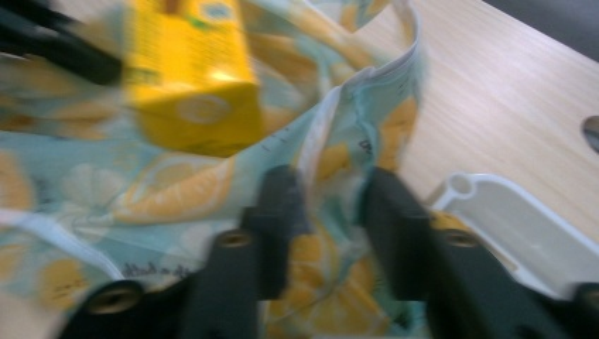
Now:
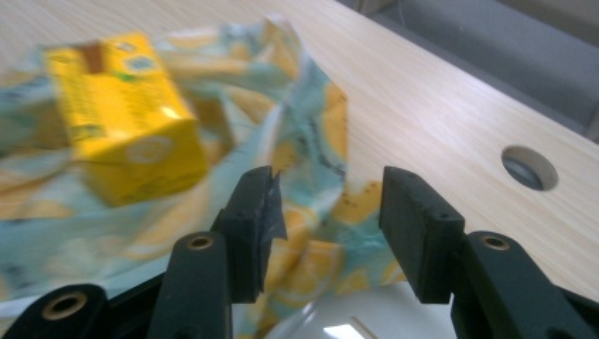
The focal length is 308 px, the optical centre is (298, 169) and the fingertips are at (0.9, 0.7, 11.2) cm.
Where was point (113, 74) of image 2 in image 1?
[186, 17]
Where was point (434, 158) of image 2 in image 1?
[504, 128]
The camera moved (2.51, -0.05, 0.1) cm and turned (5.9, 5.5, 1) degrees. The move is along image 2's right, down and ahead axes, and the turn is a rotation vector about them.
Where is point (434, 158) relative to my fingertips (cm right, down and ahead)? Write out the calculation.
Match in image 1: (504, 128)
Lens distortion: small
Without the rotation = (504, 128) rotated by (-5.9, -5.5, -1) degrees = (462, 158)
Shift in x = 462 - 434 = 28 px
Pixels from centre = 462 - 298 = 164 px
Depth = (focal length · move right - pixels from centre · move ahead) / shift = (308 · 2.51 - 164 · 0.1) / 28 = (773.08 - 16.4) / 28 = 756.68 / 28 = 27.0 cm
Right of the camera = (x - centre x) · depth / focal length = (434 - 298) · 27.0 / 308 = 11.9 cm
Down from the camera = (y - centre y) · depth / focal length = (158 - 169) · 27.0 / 308 = -1.0 cm
Offset = (right, down, depth) - fingertips = (11.9, -1.0, 27.0) - (0.9, 0.7, 11.2) = (11.0, -1.7, 15.8) cm
Is that point where the fingertips would close? no
